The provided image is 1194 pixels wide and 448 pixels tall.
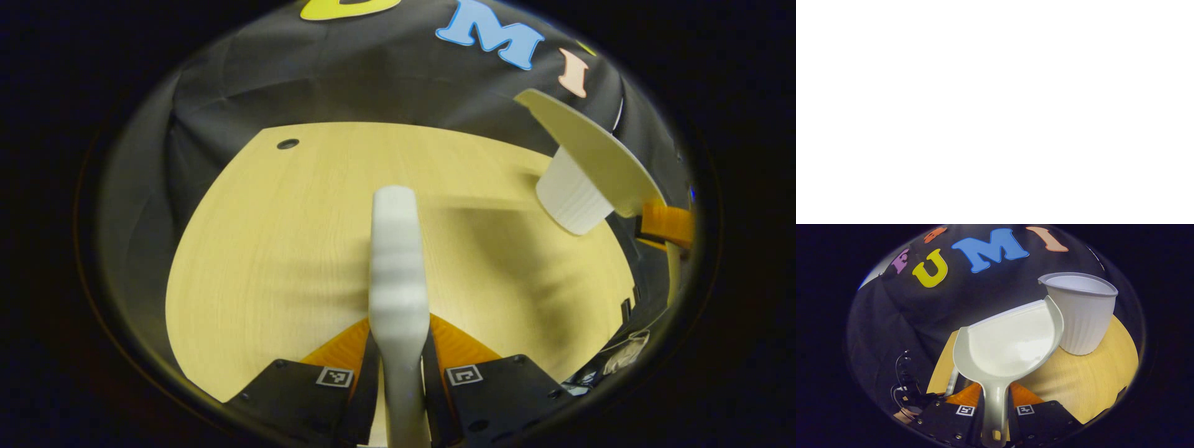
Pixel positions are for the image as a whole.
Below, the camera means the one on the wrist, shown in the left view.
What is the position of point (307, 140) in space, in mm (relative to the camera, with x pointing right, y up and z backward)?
(-195, 218, -363)

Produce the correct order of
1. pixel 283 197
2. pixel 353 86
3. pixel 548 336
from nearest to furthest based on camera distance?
pixel 548 336 → pixel 283 197 → pixel 353 86

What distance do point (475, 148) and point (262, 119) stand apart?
589 millimetres

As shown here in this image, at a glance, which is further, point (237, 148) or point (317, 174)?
point (237, 148)

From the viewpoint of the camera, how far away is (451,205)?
0.911 ft

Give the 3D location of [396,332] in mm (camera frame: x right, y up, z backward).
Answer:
(0, -67, -98)

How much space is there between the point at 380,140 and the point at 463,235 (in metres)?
0.289

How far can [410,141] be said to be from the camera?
39.5 centimetres

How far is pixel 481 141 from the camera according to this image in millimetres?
481

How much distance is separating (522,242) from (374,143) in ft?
1.107

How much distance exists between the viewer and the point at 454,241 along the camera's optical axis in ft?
0.786

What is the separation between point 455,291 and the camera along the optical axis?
19.4 cm

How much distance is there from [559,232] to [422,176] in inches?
11.29

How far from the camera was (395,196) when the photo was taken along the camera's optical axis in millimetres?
150

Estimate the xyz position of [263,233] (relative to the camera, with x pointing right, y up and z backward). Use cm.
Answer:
(-16.7, -0.9, -20.6)

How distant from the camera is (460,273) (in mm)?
210

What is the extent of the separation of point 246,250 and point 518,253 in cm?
35.7

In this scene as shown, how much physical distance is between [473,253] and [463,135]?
1.393ft

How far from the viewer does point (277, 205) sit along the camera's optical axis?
0.236m

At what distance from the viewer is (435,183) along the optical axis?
0.305 meters

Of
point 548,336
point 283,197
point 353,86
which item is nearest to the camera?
point 548,336

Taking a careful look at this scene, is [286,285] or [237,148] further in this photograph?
[237,148]
